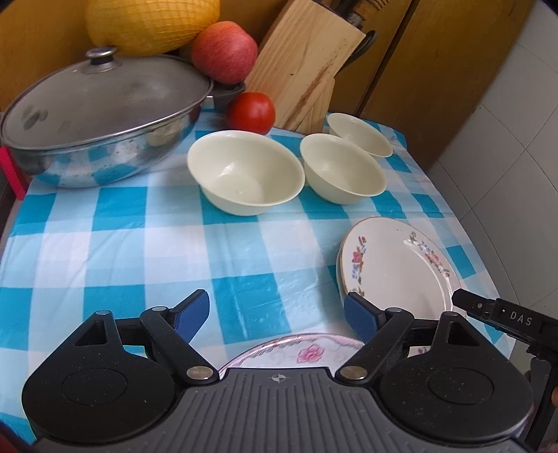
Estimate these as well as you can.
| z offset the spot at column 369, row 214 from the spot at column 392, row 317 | 222 mm |
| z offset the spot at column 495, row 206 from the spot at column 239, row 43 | 281 mm |
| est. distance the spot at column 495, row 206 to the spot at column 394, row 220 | 494 mm |
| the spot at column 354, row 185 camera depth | 329 mm |
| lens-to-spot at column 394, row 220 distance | 286 mm |
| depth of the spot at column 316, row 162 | 319 mm |
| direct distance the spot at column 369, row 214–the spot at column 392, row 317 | 240 mm |
